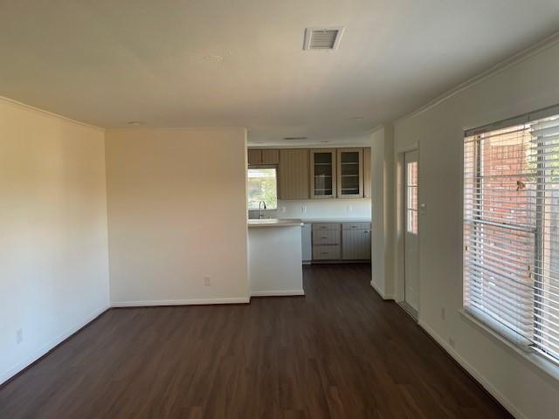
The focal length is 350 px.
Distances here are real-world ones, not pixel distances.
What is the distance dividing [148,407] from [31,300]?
5.30 ft

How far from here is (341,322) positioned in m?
4.06

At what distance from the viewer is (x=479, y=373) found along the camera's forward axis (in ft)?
8.96

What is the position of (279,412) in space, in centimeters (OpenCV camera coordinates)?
(0, 143, 247)

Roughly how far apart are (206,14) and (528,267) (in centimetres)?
238

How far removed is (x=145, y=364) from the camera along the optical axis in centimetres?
319

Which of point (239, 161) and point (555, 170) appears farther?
point (239, 161)

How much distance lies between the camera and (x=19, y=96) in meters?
2.89

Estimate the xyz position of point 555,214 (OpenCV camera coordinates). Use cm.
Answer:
(158, 3, 201)

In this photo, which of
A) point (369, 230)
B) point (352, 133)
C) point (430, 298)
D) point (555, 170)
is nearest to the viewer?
point (555, 170)

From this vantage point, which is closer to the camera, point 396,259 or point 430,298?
point 430,298

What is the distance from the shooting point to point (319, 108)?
355 cm

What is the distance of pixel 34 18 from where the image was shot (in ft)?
5.32

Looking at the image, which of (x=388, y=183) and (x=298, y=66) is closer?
(x=298, y=66)

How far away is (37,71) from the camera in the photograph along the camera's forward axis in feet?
7.57

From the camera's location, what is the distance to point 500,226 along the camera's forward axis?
249 centimetres

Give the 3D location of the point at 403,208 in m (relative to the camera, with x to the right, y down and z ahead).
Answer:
(1.60, -0.02, 4.53)

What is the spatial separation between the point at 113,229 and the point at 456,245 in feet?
13.4

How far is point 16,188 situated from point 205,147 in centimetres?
217

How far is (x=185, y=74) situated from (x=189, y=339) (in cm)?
265

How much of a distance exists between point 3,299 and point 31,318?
408mm

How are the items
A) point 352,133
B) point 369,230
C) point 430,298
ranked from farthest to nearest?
point 369,230, point 352,133, point 430,298

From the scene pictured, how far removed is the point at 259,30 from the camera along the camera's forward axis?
177 cm
